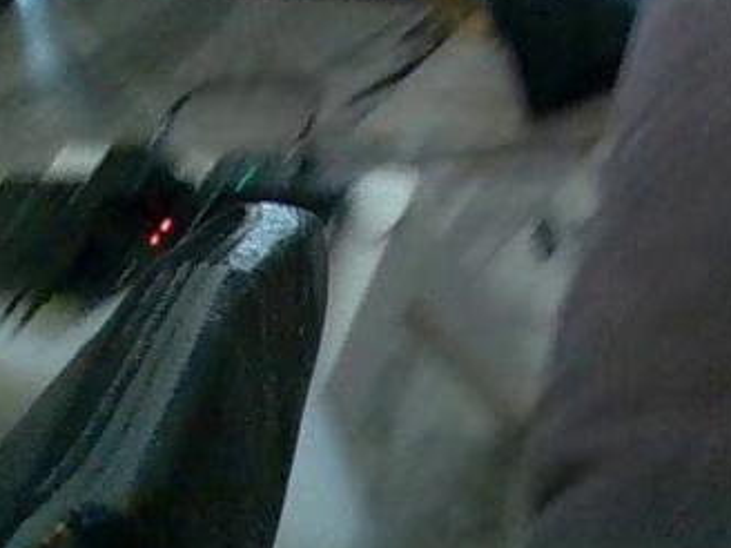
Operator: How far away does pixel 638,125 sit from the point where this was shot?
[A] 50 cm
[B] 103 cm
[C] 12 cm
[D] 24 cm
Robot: [D]
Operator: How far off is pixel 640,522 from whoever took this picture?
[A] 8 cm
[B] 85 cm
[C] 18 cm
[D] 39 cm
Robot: [C]
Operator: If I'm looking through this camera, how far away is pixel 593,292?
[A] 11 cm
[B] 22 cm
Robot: [B]
